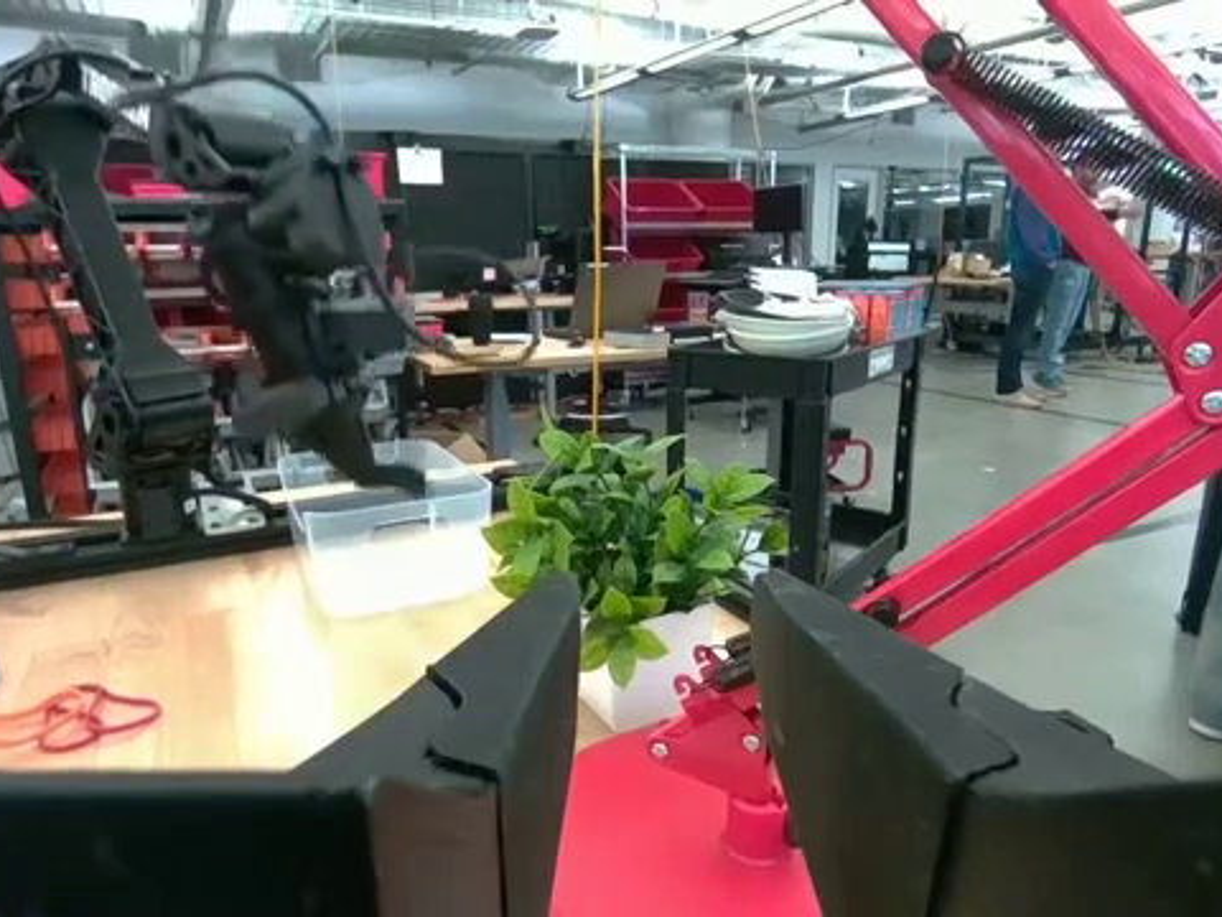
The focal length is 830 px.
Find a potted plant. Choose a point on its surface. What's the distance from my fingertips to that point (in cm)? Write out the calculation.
Where the fingertips would meet: at (663, 604), depth ~ 10.9 cm
Potted plant: at (655, 533), depth ~ 39.8 cm
Ahead = object depth - fingertip depth = 39.8 - 10.9 = 28.9 cm
Right of the fingertips ~ 2.4 cm
Down from the fingertips ~ 1.5 cm
Distance = sqrt(ahead**2 + right**2 + down**2) = sqrt(28.9**2 + 2.4**2 + 1.5**2) = 29.0 cm
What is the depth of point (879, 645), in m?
0.08
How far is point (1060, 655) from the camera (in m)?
2.12
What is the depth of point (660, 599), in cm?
38.1
